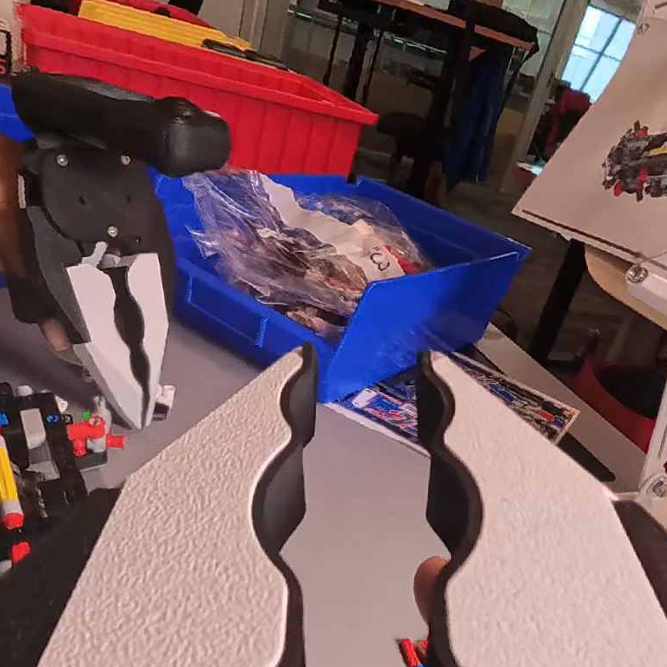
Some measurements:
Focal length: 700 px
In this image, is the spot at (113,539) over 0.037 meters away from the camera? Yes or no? yes
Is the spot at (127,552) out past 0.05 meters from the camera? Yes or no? yes
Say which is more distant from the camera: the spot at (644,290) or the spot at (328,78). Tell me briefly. Looks like the spot at (328,78).
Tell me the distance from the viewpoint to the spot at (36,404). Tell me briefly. Its depth is about 0.323 meters.
